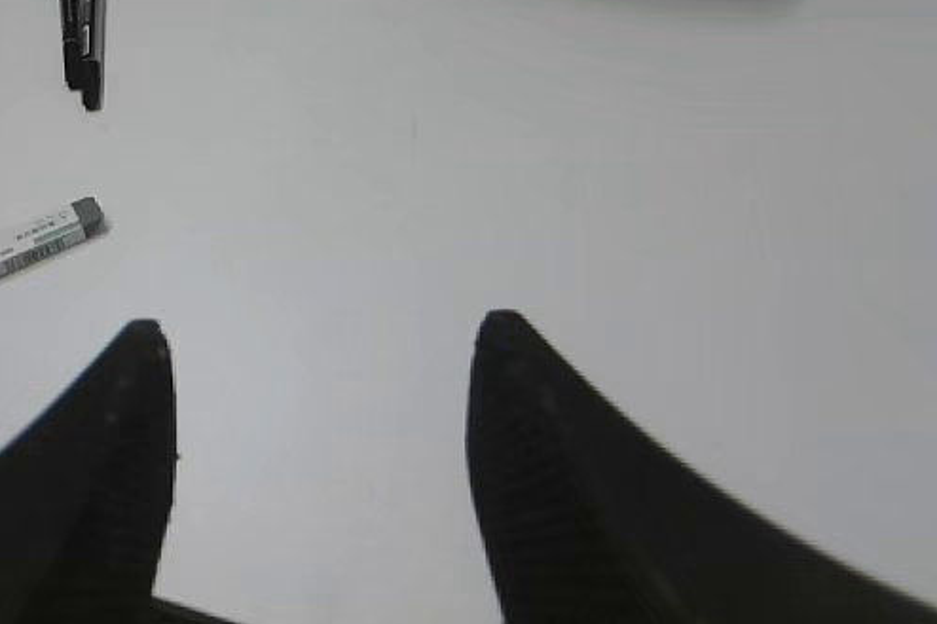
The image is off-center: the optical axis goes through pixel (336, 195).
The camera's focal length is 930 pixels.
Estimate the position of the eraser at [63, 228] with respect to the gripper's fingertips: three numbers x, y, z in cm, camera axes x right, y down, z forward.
(-11.4, -1.1, 27.4)
